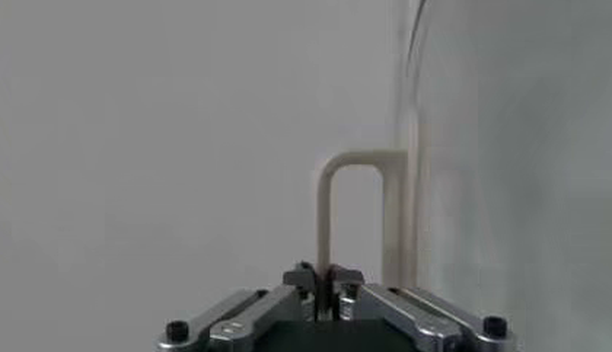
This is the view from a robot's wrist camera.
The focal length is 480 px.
Is the surface at (471, 13) further away from the camera than the surface at (117, 58)? Nope.
Is the surface at (233, 245) further away from the camera than the surface at (560, 96)? Yep.
What's the camera's distance to the surface at (366, 56)? [meters] Roughly is fine. Tell me briefly. Seen from the camera, the surface at (366, 56) lies at a depth of 0.51 meters.
Camera distance of the surface at (159, 25)? [meters] Roughly is fine. Tell me briefly. Seen from the camera, the surface at (159, 25) lies at a depth of 0.51 meters.
Judging from the image, how far is the surface at (366, 56) from the surface at (203, 218)? [meters] Roughly is fine. Tell me briefly. The distance of the surface at (366, 56) from the surface at (203, 218) is about 0.25 meters.
Depth of the surface at (203, 218) from the viewer? [meters] Roughly is fine. Tell me briefly. The surface at (203, 218) sits 0.52 meters from the camera.
